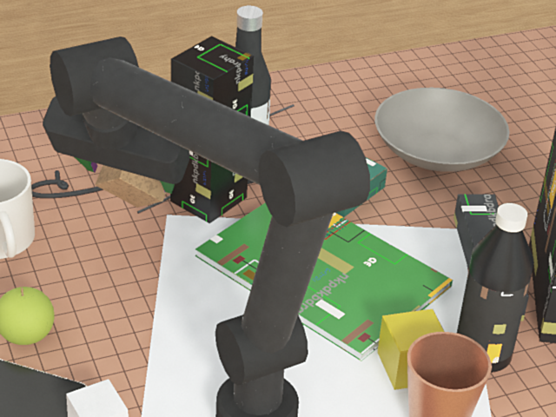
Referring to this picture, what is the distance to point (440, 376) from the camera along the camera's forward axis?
1.328m

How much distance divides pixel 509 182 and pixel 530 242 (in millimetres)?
133

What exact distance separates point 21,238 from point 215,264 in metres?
0.227

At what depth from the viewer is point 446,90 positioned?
5.755 ft

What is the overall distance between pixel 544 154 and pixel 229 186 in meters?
0.445

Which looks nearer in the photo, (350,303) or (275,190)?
(275,190)

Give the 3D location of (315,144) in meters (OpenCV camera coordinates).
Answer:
(0.030, -0.051, 1.034)

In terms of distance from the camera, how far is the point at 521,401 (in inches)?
53.57

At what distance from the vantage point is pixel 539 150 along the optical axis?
172.6 cm

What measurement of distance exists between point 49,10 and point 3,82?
38.7 cm

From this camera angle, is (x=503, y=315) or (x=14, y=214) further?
(x=14, y=214)

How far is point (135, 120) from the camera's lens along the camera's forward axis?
1178 millimetres

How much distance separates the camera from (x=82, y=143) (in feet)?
4.460

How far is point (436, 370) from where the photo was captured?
1324 mm

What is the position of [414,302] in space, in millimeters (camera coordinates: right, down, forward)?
(154, 106, 1456)

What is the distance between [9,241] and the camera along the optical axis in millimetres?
1441

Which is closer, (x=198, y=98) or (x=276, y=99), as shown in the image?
(x=198, y=98)

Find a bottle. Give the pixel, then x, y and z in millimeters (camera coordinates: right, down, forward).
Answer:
(498, 287), at (225, 80, 1315)
